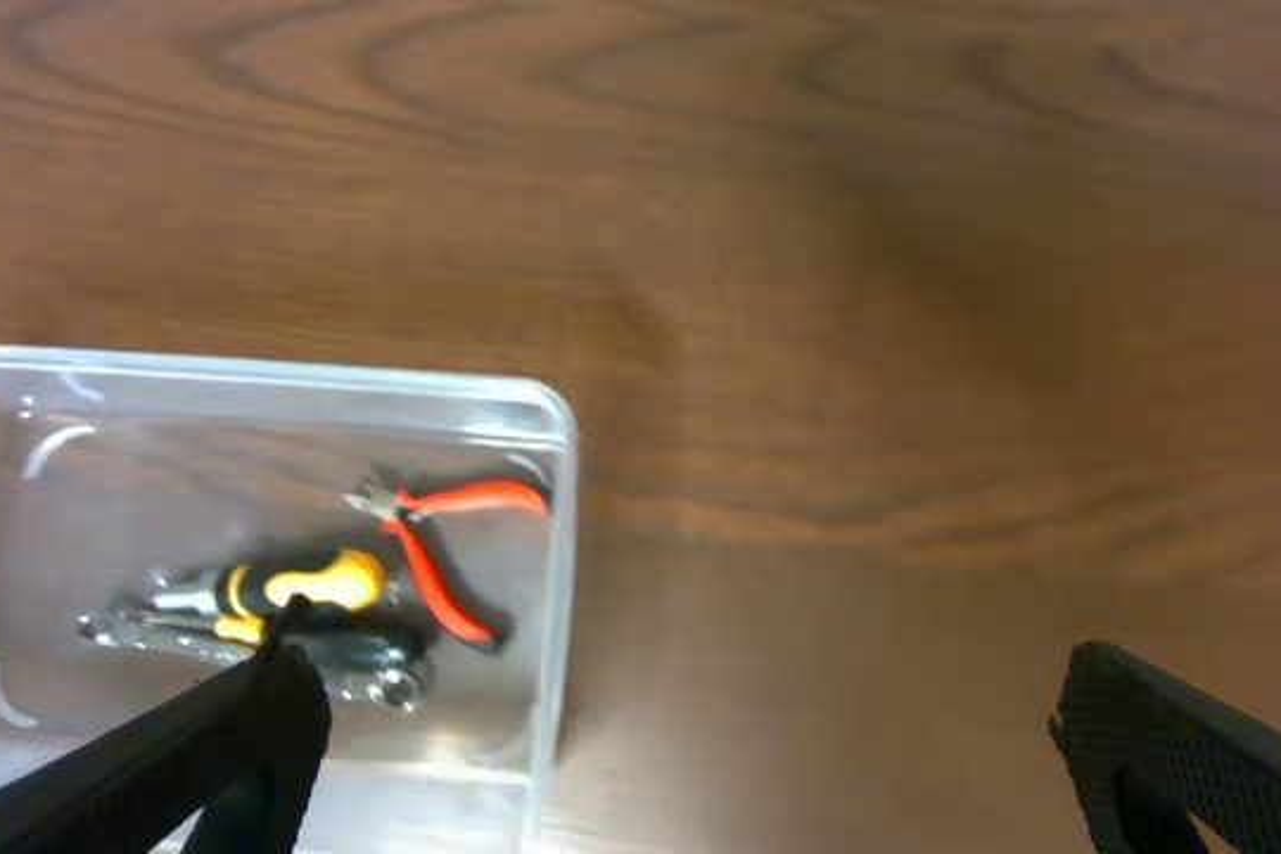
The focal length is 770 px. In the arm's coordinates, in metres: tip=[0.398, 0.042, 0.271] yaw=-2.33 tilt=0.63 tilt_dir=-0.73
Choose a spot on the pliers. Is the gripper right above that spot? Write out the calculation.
Pliers: at (485, 496)
Where the gripper would land: (698, 613)
Gap right in the picture ≈ -0.105 m
Gap up in the picture ≈ 0.055 m
Picture right, in the arm's axes = (cos(yaw), sin(yaw)) = (cos(-2.33), sin(-2.33)) = (-0.688, -0.725)
Picture up, in the arm's axes = (-sin(yaw), cos(yaw)) = (0.725, -0.688)
Move = gap right × picture right + gap up × picture up = -0.105 × (-0.688, -0.725) + 0.055 × (0.725, -0.688) = (0.112, 0.038) m
New position = tip + move = (0.398, 0.042) + (0.112, 0.038) = (0.510, 0.080) m
Distance to move = √(0.112² + 0.038²) = 0.118 m
Lined up (within 0.02 m)? 0.118 ≥ 0.02, so no
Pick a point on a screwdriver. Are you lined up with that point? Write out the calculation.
Screwdriver: at (290, 584)
Where the gripper would land: (698, 613)
Gap right in the picture ≈ -0.189 m
Gap up in the picture ≈ 0.011 m
Picture right, in the arm's axes = (cos(yaw), sin(yaw)) = (cos(-2.33), sin(-2.33)) = (-0.688, -0.725)
Picture up, in the arm's axes = (-sin(yaw), cos(yaw)) = (0.725, -0.688)
Move = gap right × picture right + gap up × picture up = -0.189 × (-0.688, -0.725) + 0.011 × (0.725, -0.688) = (0.138, 0.129) m
New position = tip + move = (0.398, 0.042) + (0.138, 0.129) = (0.536, 0.171) m
Distance to move = √(0.138² + 0.129²) = 0.189 m
Lined up (within 0.02 m)? 0.189 ≥ 0.02, so no
